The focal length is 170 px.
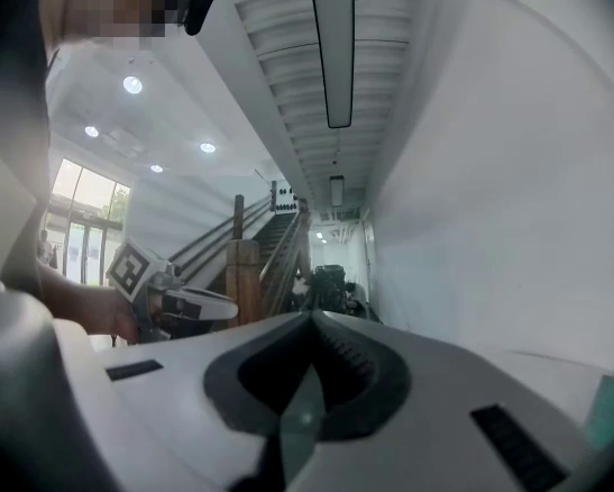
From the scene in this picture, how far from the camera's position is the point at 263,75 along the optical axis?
3.111 ft

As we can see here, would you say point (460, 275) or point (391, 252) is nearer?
point (460, 275)

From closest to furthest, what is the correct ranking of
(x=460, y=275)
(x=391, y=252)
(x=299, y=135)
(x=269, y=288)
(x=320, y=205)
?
(x=460, y=275), (x=269, y=288), (x=299, y=135), (x=391, y=252), (x=320, y=205)

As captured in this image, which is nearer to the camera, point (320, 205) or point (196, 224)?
point (196, 224)

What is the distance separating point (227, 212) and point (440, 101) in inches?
139.08

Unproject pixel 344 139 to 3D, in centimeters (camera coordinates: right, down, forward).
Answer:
(46.7, -132.4, 185.6)

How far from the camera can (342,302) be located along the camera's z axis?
3.410 metres

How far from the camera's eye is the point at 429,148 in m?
0.878

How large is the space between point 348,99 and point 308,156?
4.360 ft

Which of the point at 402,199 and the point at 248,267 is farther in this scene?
the point at 402,199

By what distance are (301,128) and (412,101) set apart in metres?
1.185

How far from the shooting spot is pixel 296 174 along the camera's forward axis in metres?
2.313

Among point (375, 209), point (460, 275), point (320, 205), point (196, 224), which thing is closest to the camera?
point (460, 275)

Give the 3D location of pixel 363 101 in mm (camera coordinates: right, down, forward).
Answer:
(548, -1386, 1260)

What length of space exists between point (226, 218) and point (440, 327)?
11.582ft

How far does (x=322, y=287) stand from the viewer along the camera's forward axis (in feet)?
11.112

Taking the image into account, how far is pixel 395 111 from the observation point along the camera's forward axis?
1202 millimetres

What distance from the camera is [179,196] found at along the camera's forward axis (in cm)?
201.6

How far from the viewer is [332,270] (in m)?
3.439

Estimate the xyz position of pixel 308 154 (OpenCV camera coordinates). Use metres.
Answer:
(0.014, -1.273, 2.156)

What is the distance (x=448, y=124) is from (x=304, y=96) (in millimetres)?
1235

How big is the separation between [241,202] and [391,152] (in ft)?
10.077

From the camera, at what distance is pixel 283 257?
1900 millimetres
